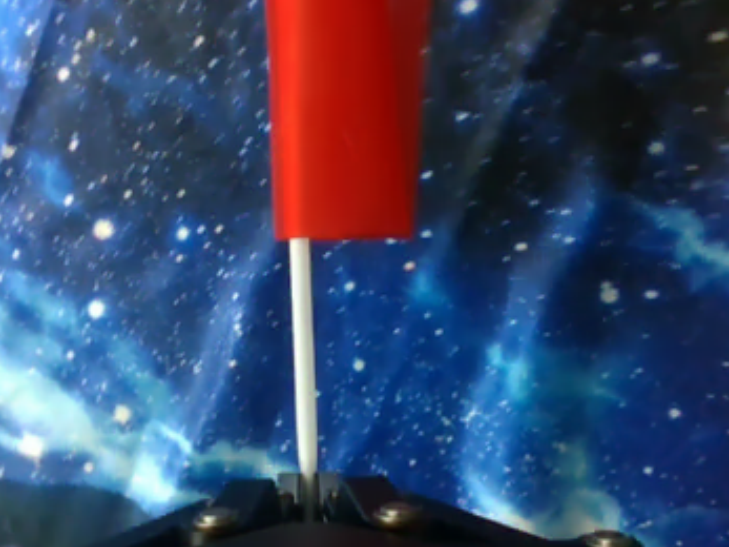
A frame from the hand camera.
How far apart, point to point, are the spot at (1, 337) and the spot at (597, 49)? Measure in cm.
31.2 centimeters
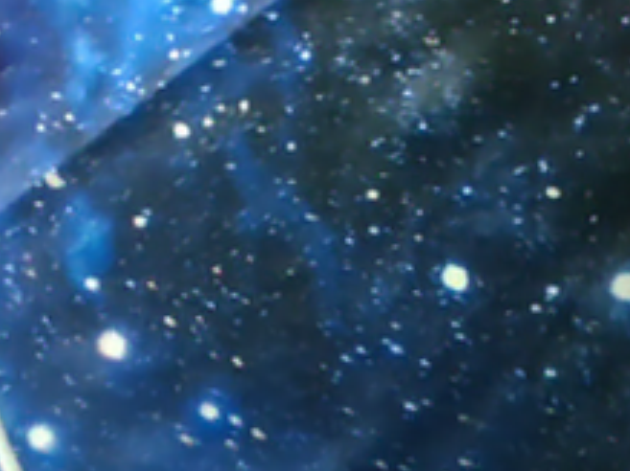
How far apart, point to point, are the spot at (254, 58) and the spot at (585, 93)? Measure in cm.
10.7 centimeters
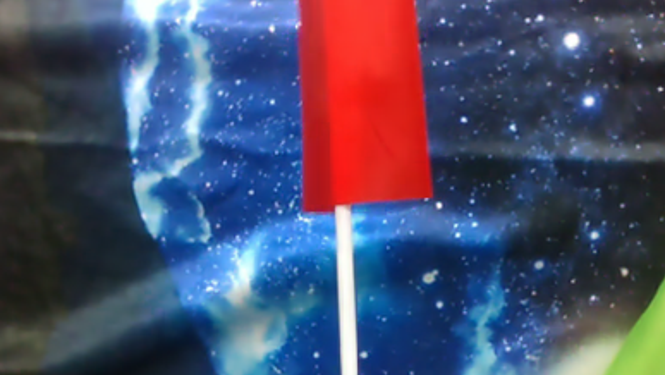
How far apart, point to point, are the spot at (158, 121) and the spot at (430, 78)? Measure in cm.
16.5 centimeters
